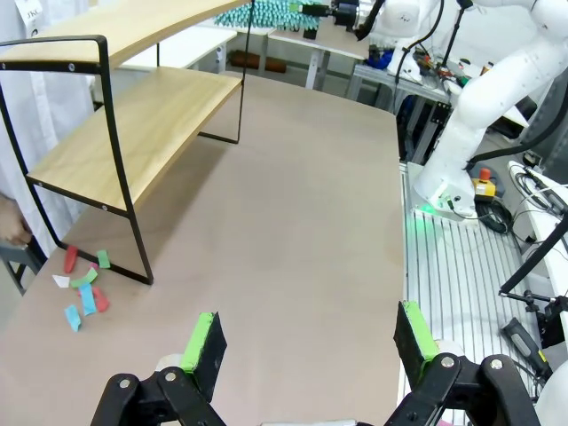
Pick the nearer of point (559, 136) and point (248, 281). point (248, 281)
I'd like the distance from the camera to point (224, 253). roughly 52.0cm
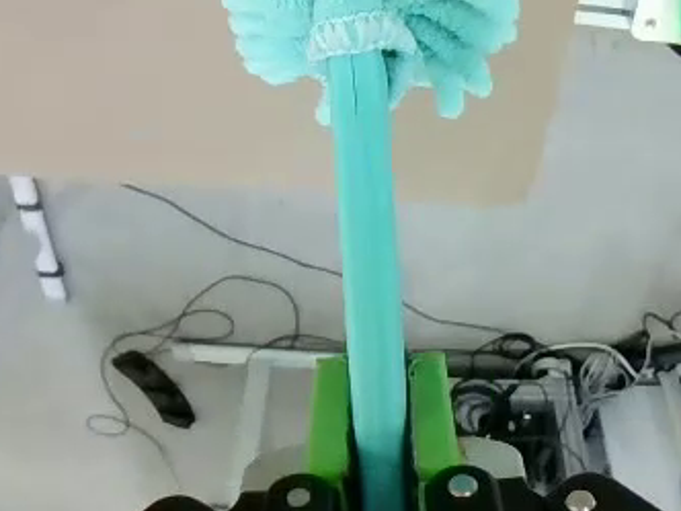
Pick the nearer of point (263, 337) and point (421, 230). point (421, 230)
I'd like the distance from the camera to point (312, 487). roughly 10.8cm
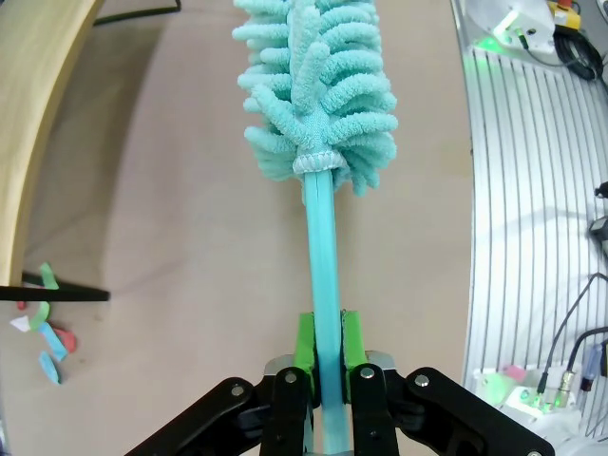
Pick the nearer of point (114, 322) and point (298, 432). point (298, 432)
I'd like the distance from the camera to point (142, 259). roughly 34.4cm
